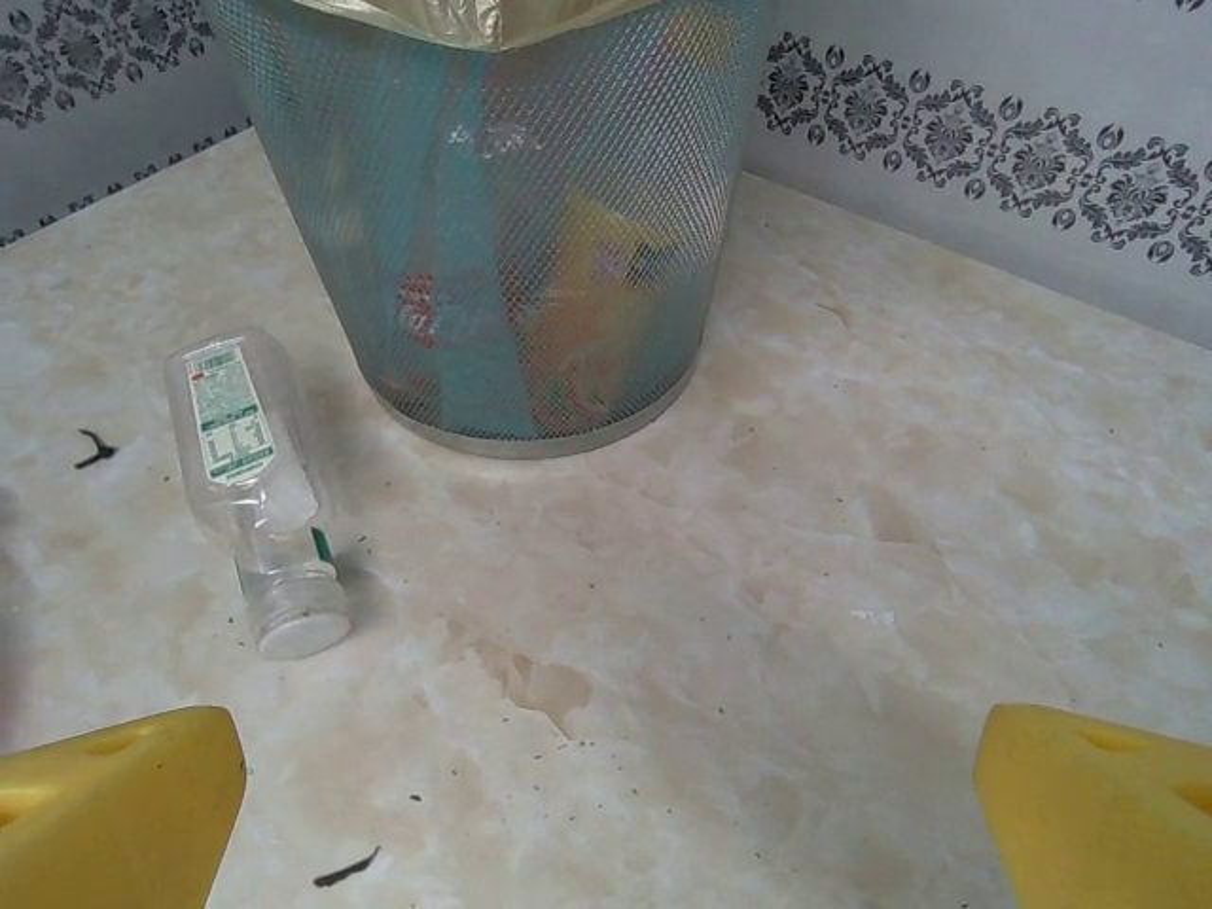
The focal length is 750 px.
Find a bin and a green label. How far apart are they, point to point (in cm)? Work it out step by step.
Bin: pixel (512, 228), depth ~ 28.4 cm
Green label: pixel (231, 411), depth ~ 34.7 cm
Difference across the image ~ 15.4 cm
Depth difference = 34.7 - 28.4 = 6.3 cm
Total distance = sqrt(difference across the image**2 + depth difference**2) = sqrt(15.4**2 + 6.3**2) = 16.6 cm
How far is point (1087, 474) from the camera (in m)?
0.41
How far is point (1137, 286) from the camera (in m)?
0.49
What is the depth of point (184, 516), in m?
0.38
